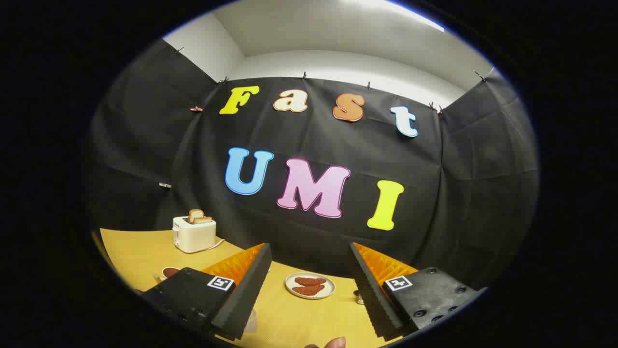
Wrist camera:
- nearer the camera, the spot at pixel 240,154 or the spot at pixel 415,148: the spot at pixel 415,148
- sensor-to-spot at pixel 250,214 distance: 82 centimeters
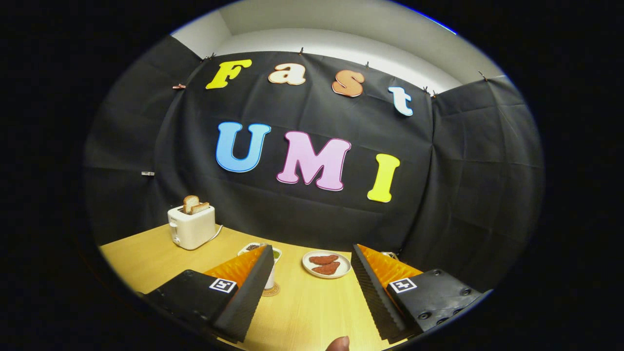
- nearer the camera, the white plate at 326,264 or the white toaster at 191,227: the white toaster
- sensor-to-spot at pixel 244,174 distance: 78 centimeters
